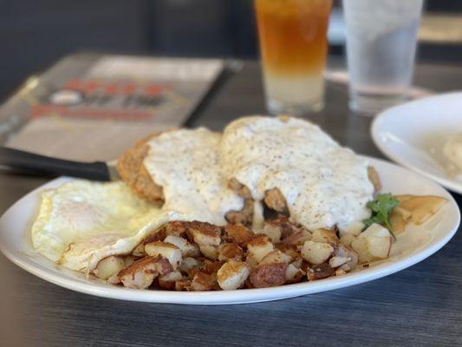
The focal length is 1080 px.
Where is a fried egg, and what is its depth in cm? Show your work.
Position in the image: (93, 223)
Edge pixels: (32, 232), (190, 218)
Size in pixels = √((190 - 32)² + (232 - 218)²) = 159 px
Actual size ≈ 11.5 cm
Depth = focal length × actual size / size in pixels = 1080 × 11.5 / 159 = 78.1 cm
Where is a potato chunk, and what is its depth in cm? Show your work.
Position in the image: (144, 271)
Edge pixels: (120, 280), (169, 263)
Size in pixels = √((169 - 120)² + (280 - 263)²) = 52 px
Actual size ≈ 3.4 cm
Depth = focal length × actual size / size in pixels = 1080 × 3.4 / 52 = 70.6 cm
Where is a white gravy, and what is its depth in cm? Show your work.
Position in the image: (298, 168)
Edge pixels: (225, 132), (369, 212)
Size in pixels = √((369 - 225)² + (212 - 132)²) = 165 px
Actual size ≈ 12.3 cm
Depth = focal length × actual size / size in pixels = 1080 × 12.3 / 165 = 80.5 cm
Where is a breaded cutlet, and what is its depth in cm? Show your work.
Position in the image: (153, 190)
Edge pixels: (117, 160), (250, 223)
Size in pixels = √((250 - 117)² + (223 - 160)²) = 147 px
Actual size ≈ 11.3 cm
Depth = focal length × actual size / size in pixels = 1080 × 11.3 / 147 = 83.0 cm
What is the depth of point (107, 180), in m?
0.85
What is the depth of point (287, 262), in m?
0.72
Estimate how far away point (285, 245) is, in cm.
74.8
